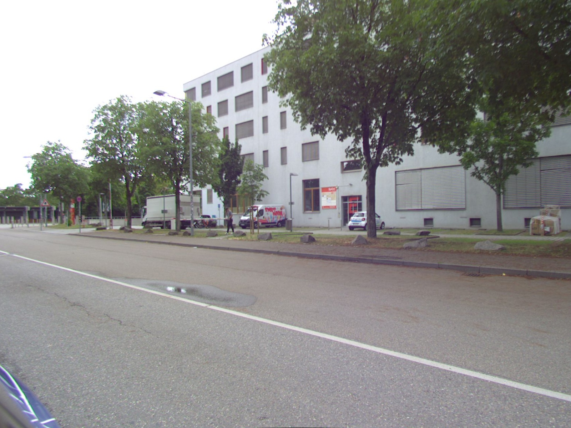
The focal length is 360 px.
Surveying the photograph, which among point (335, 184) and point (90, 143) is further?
point (335, 184)

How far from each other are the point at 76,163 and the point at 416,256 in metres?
44.1

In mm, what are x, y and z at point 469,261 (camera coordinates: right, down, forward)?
(4994, 1250, 9431)

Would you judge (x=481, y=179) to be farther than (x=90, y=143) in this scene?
No

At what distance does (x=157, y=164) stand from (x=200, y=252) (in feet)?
38.0

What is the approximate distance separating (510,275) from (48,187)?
1857 inches

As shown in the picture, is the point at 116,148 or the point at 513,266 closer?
the point at 513,266

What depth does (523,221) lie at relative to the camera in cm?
2439

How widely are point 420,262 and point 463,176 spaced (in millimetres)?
20439

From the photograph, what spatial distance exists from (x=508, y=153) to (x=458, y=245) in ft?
40.3

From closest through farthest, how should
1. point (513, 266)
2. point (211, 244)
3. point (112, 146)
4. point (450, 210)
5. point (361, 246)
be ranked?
1. point (513, 266)
2. point (361, 246)
3. point (211, 244)
4. point (450, 210)
5. point (112, 146)

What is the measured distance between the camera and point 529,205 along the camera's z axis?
24.2 metres

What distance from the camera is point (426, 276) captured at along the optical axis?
27.8 feet

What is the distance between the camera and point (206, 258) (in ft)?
43.0

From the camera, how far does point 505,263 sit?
886cm

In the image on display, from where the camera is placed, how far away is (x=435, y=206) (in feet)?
93.8

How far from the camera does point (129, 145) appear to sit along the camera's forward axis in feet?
95.3

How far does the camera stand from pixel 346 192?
34.2 m

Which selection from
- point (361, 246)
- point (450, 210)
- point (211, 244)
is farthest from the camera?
point (450, 210)

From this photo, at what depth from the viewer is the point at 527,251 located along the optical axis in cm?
1033

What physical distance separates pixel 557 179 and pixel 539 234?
6013mm

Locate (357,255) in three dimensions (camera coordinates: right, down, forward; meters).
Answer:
(2.44, 1.36, 11.88)

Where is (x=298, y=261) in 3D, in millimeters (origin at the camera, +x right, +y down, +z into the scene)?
(448, 1508, 11535)
